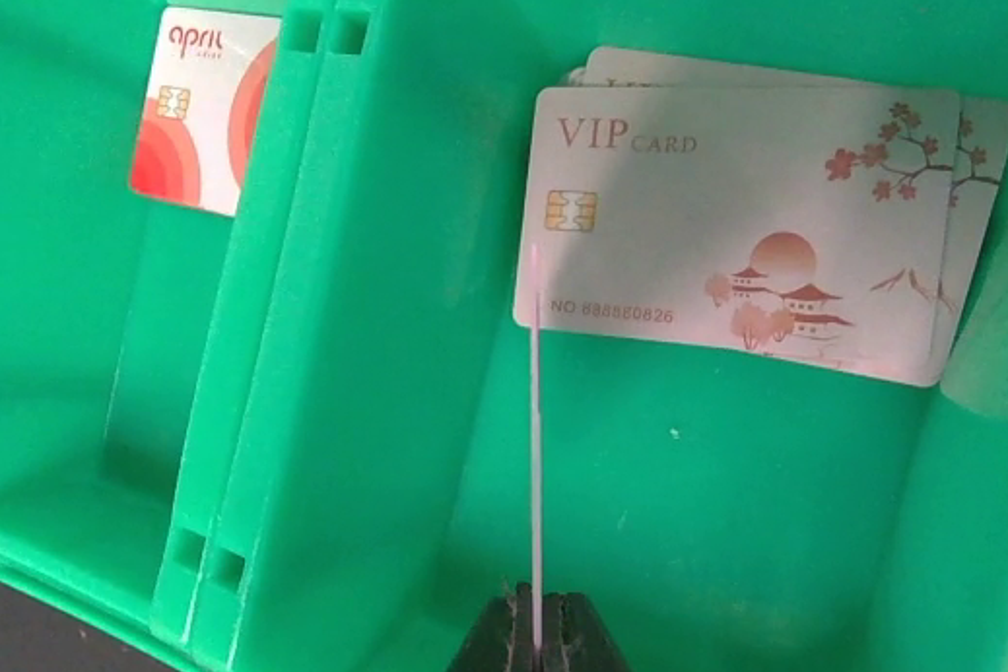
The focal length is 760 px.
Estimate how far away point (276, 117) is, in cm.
12.2
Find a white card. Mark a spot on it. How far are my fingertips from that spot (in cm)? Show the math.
Where the fingertips would meet: pixel (538, 632), depth ~ 9.6 cm
White card: pixel (694, 218), depth ~ 16.0 cm
Forward = object depth - fingertip depth = 16.0 - 9.6 = 6.4 cm
Right of the fingertips ~ 3.5 cm
Down from the fingertips ~ -6.5 cm
Distance = sqrt(forward**2 + right**2 + down**2) = sqrt(6.4**2 + 3.5**2 + (-6.5)**2) = 9.8 cm
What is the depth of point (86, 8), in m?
0.194
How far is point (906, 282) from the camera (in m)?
0.148
